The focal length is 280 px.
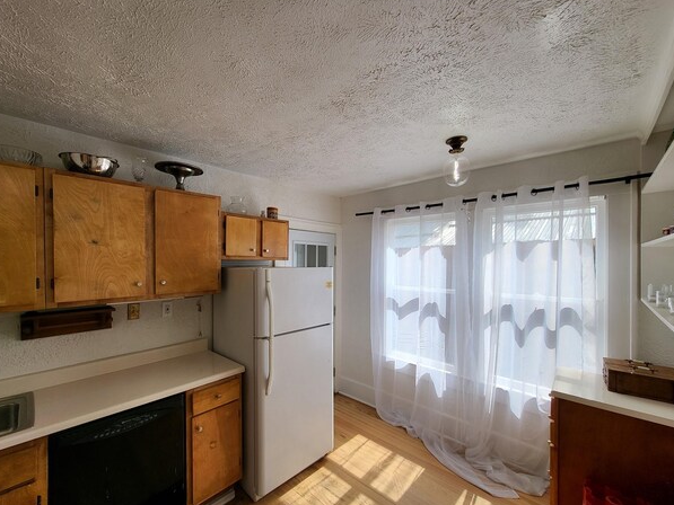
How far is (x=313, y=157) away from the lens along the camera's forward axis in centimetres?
219

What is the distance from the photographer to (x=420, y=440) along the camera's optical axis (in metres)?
2.54

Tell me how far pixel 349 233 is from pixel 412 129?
70.1 inches

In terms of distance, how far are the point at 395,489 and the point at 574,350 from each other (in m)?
1.61

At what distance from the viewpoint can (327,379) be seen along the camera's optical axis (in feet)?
7.38

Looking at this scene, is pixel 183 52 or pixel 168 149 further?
pixel 168 149

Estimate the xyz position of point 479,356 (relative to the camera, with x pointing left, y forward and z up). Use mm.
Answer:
(-1193, 2347, -883)

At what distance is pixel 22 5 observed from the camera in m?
0.85

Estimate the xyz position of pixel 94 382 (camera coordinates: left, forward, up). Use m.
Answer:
(1.50, 1.65, -0.81)

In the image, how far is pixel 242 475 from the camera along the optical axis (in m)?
1.92

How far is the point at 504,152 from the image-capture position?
215 centimetres

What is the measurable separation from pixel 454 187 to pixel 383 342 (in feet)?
5.65

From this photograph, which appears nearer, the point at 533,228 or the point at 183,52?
the point at 183,52

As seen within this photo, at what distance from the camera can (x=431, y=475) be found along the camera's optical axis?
2.11m

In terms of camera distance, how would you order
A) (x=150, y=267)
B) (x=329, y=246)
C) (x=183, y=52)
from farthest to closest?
(x=329, y=246) > (x=150, y=267) > (x=183, y=52)

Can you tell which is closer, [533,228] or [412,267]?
[533,228]

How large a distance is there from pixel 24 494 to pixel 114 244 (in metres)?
1.21

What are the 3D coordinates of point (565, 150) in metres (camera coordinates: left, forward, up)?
(-1.65, 2.07, 0.74)

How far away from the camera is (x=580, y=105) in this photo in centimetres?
149

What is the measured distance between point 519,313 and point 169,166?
110 inches

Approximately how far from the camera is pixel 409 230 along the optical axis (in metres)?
2.88

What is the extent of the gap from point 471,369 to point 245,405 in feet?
6.10

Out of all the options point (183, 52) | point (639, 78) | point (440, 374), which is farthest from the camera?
point (440, 374)
